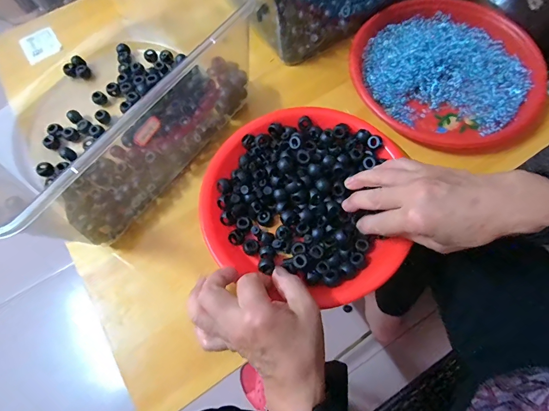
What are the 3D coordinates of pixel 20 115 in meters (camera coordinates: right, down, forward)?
(-0.340, -0.122, 0.477)

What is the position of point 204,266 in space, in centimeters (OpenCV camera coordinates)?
(-7.8, 6.8, 38.2)

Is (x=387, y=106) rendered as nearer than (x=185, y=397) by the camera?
No

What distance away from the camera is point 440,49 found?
423mm

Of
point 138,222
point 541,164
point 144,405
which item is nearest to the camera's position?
point 144,405

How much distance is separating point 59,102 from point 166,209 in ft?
0.765

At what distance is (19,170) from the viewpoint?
0.430 meters

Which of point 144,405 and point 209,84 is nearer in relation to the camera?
point 144,405

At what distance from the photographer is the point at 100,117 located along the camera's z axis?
445 mm

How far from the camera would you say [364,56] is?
44.9 centimetres

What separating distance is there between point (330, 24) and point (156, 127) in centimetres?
29.0

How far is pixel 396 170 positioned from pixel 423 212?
5.9 centimetres

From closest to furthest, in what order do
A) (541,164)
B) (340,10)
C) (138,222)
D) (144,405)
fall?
(144,405), (138,222), (340,10), (541,164)

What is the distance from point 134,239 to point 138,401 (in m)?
0.166

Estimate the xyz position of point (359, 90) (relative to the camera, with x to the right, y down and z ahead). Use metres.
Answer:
(0.106, -0.143, 0.411)

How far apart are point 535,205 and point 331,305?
0.193 metres

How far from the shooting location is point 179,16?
0.526 m

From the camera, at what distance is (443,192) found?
26.6 cm

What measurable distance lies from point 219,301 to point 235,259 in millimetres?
67

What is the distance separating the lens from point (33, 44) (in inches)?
21.01

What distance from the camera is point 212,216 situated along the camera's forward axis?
0.370 m

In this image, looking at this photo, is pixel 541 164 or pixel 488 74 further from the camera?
pixel 541 164

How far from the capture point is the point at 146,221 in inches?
15.93
